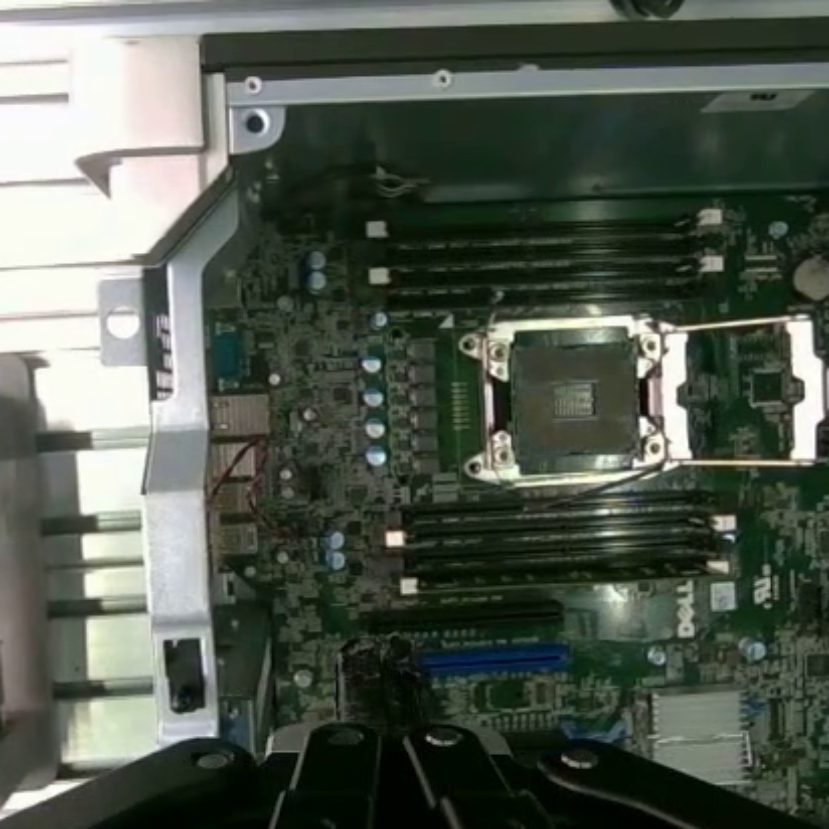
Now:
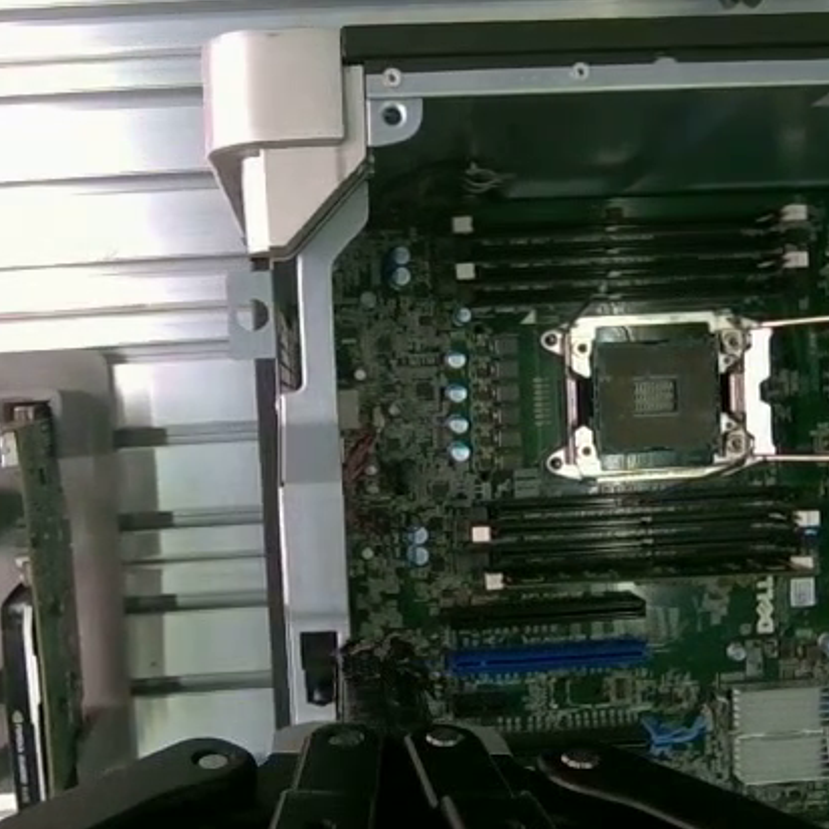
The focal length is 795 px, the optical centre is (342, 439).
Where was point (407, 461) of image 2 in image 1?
[325, 466]
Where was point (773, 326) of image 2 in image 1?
[689, 331]
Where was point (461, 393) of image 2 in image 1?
[377, 397]
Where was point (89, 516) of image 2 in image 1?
[10, 520]
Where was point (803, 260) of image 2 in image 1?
[719, 264]
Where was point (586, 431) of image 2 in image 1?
[504, 436]
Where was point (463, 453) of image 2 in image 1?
[379, 458]
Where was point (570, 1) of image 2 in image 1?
[490, 5]
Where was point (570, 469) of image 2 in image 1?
[488, 474]
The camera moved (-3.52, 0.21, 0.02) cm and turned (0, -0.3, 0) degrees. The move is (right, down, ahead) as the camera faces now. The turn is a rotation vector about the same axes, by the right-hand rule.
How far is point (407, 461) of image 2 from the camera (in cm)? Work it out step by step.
Match in image 1: (325, 466)
Lens distortion: small
With the camera's turn undone = (325, 466) rotated by (0, 0.3, 0) degrees = (329, 466)
Disparity in x = 329 - 407 = -78 px
Pixels from centre = 329 - 342 = -13 px
Depth = (focal length * move right - pixels from centre * move ahead) / disparity = (795 * (-3.52) - (-13) * 0.02) / (-78) = (-2798.4 - (-0.26)) / (-78) = -2798.14 / (-78) = 35.9 cm
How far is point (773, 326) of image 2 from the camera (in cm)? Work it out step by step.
Match in image 1: (689, 331)
Lens distortion: small
With the camera's turn undone = (689, 331) rotated by (0, 0.3, 0) degrees = (694, 331)
Disparity in x = 694 - 773 = -79 px
Pixels from centre = 694 - 342 = 352 px
Depth = (focal length * move right - pixels from centre * move ahead) / disparity = (795 * (-3.52) - 352 * 0.02) / (-79) = (-2798.4 - 7.04) / (-79) = -2805.44 / (-79) = 35.5 cm
